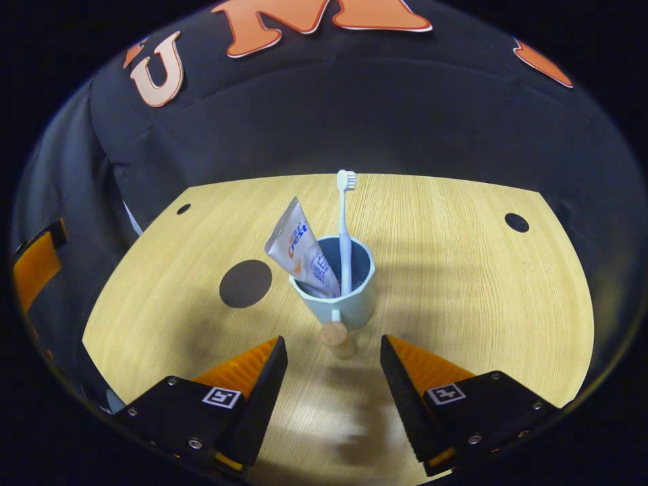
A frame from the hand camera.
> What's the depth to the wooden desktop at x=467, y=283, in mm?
240mm.
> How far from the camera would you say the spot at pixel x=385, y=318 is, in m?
0.240m.
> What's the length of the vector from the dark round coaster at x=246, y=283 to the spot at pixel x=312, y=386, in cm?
20.3cm.
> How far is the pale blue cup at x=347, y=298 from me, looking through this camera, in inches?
6.5in.
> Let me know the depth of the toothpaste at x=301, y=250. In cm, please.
15.6cm.
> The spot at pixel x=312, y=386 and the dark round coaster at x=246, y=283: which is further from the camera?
The dark round coaster at x=246, y=283.
